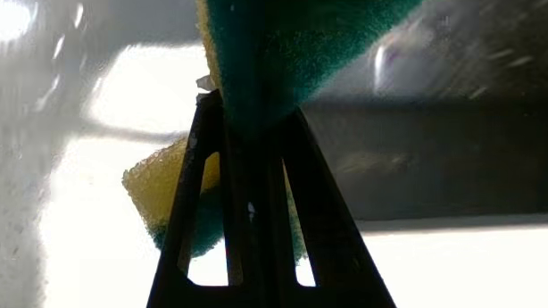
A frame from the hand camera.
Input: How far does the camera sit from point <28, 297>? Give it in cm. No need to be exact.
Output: 30
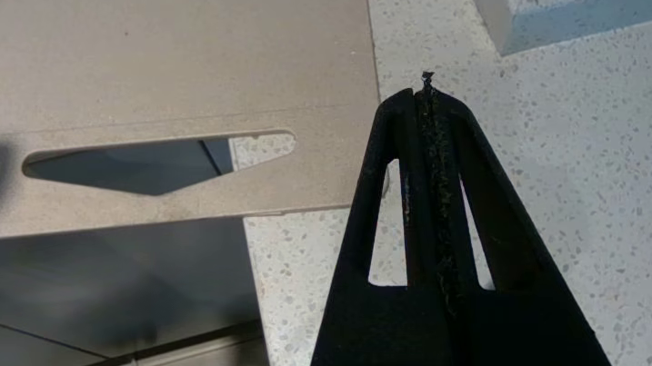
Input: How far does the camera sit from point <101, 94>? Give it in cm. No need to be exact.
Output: 35
